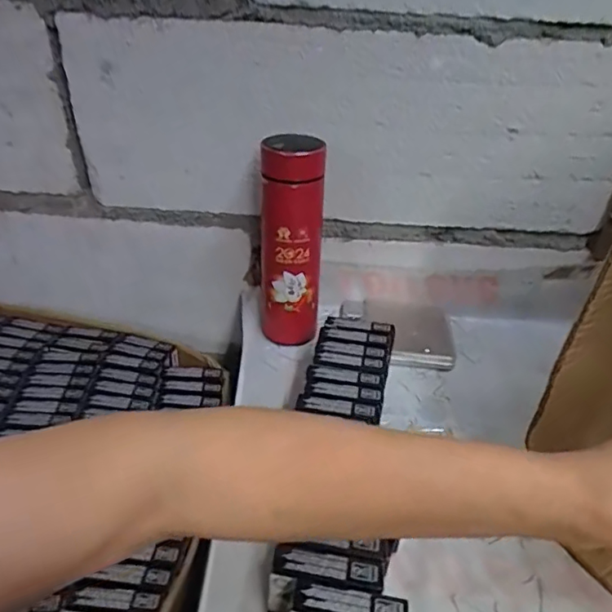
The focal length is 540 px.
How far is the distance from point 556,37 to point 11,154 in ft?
1.898

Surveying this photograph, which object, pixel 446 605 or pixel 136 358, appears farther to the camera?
pixel 136 358

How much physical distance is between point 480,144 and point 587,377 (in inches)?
11.03

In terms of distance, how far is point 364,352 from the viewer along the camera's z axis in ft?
1.744

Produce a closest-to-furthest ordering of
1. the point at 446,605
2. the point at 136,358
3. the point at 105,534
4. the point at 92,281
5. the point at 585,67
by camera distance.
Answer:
1. the point at 105,534
2. the point at 446,605
3. the point at 585,67
4. the point at 136,358
5. the point at 92,281

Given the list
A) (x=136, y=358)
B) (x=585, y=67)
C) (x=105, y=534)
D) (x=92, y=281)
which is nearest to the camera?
(x=105, y=534)

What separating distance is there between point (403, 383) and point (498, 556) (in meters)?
0.205

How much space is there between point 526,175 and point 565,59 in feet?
0.390

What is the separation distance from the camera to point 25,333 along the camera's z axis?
64.8 cm

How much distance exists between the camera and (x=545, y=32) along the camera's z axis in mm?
524

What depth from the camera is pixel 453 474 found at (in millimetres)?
269

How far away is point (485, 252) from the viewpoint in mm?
648

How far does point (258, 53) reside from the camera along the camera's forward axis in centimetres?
56.6

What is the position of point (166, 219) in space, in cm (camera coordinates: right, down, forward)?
(-16.7, -10.4, 64.8)

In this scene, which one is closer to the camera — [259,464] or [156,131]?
[259,464]

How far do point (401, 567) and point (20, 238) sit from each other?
566 millimetres

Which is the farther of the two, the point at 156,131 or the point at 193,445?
the point at 156,131

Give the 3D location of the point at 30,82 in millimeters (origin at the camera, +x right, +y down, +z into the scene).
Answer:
(-269, -218, 526)

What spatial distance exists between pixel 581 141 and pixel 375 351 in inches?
12.65

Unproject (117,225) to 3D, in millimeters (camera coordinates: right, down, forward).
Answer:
(-227, -97, 650)

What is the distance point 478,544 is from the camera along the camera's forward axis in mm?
423

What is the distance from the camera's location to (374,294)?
688 millimetres

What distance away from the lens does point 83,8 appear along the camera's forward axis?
20.65 inches
